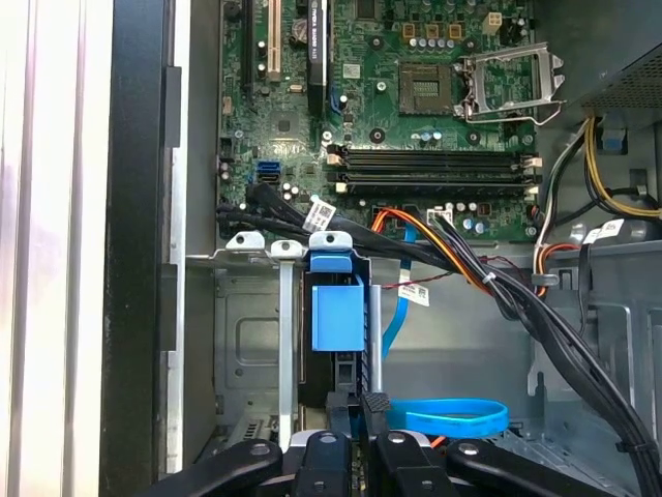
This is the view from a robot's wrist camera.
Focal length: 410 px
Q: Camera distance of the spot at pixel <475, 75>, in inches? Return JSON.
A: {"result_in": 12.6}
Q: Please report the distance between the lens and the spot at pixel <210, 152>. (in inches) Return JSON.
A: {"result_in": 11.2}
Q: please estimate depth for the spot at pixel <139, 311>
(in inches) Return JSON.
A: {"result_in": 5.8}
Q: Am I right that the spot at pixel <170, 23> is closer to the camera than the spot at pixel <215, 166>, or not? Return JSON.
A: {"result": true}
